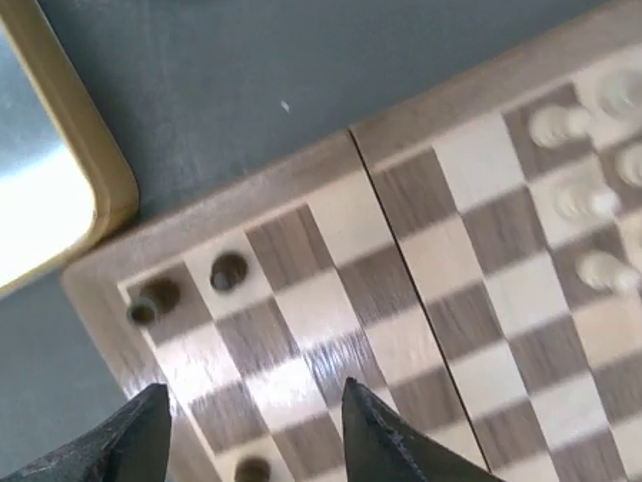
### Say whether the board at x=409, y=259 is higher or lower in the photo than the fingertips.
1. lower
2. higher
2

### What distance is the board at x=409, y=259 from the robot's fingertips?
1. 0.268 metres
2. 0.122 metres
2

